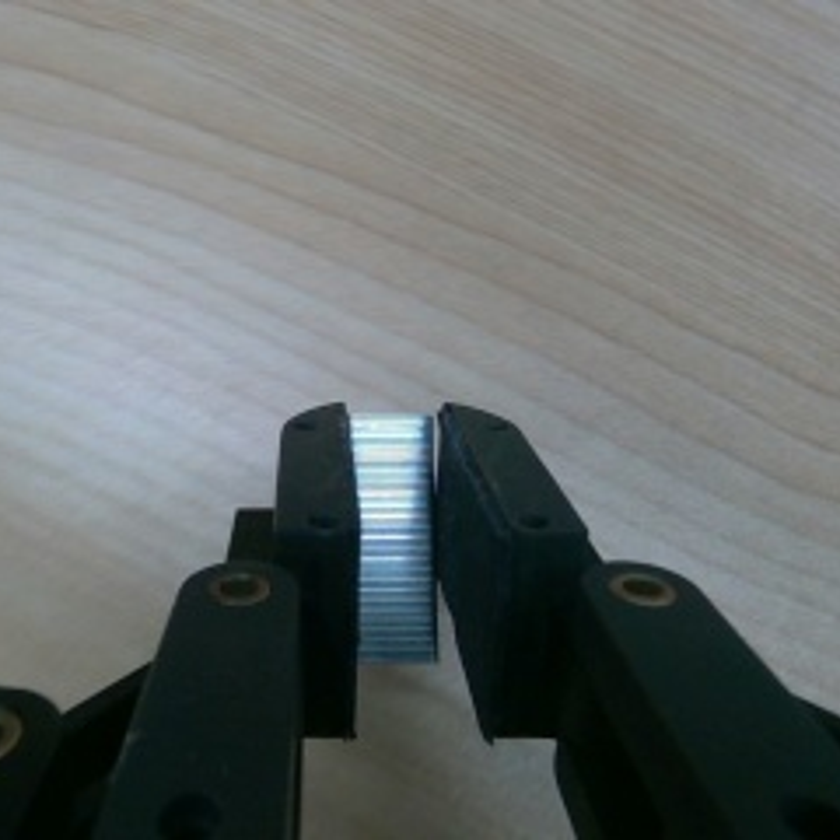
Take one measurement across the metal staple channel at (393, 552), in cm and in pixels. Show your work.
Actual size ≈ 3.3 cm
Endpoints: (391, 414), (396, 659)
Size in pixels = √((396 - 391)² + (659 - 414)²) = 245 px
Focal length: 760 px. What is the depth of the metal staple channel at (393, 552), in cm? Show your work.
Distance = focal length × actual size / size in pixels = 760 × 3.3 / 245 = 10.2 cm
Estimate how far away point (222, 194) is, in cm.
14.3
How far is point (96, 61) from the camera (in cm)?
15.0
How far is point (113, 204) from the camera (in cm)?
14.2
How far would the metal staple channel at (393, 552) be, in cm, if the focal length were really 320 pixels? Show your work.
Distance = focal length × actual size / size in pixels = 320 × 3.3 / 245 = 4.3 cm
